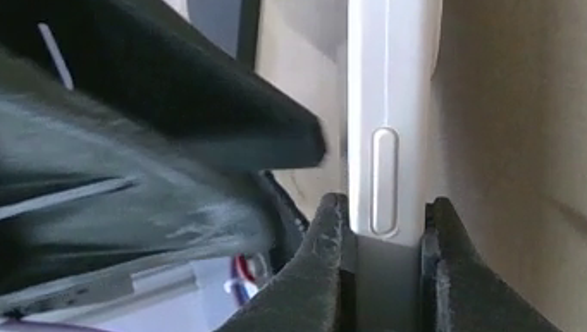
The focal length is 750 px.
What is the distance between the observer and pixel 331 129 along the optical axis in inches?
10.94

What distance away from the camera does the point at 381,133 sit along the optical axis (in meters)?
0.107

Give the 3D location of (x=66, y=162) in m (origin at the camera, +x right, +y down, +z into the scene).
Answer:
(-0.052, -0.001, 0.182)

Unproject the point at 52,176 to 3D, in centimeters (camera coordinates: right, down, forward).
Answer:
(-5.6, 0.2, 18.6)

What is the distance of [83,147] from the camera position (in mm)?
179

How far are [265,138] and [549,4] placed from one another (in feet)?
0.323

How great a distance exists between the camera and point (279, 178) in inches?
14.66

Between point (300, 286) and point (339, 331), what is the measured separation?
0.053ft

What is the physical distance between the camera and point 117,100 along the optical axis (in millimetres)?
221

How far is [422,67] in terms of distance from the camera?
10.3cm

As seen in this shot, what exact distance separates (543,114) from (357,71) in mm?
58

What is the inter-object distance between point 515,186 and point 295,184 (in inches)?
7.44

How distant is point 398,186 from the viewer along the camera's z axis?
110 millimetres

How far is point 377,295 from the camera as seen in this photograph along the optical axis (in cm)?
9.5

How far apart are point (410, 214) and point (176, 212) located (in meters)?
0.084

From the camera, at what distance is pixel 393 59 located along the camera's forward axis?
0.103m

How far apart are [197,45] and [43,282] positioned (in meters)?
0.072

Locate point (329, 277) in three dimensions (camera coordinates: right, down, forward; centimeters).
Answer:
(0.5, 1.5, 10.1)
